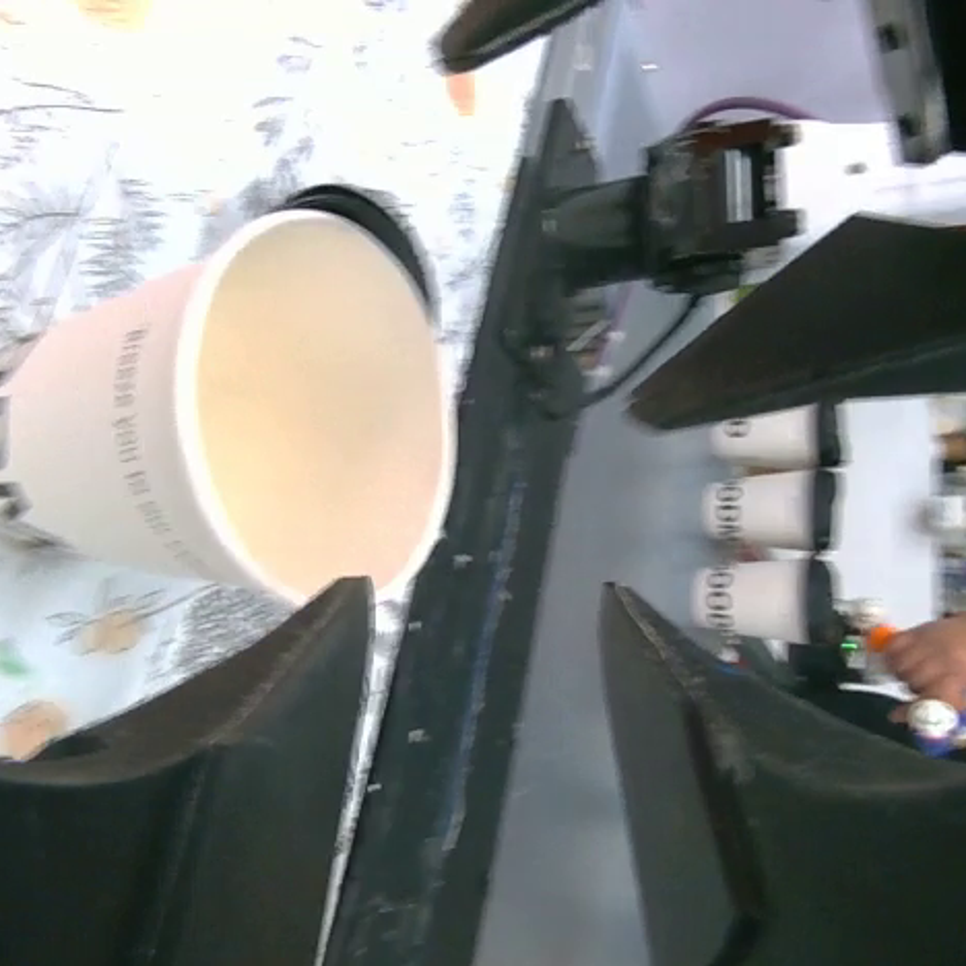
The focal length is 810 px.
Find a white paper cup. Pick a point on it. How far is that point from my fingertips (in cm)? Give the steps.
Where the fingertips would meet: pixel (484, 601), depth ≈ 14.9 cm
White paper cup: pixel (781, 510), depth ≈ 78.7 cm
Ahead = object depth − fingertip depth = 78.7 − 14.9 = 63.8 cm
Right of the fingertips ≈ 28.3 cm
Down from the fingertips ≈ -1.0 cm
Total distance = √(ahead² + right² + down²) = √(63.8² + 28.3² + (-1.0)²) = 69.8 cm
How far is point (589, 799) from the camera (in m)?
0.57
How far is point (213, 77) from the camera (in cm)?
28.9
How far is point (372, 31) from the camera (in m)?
0.37
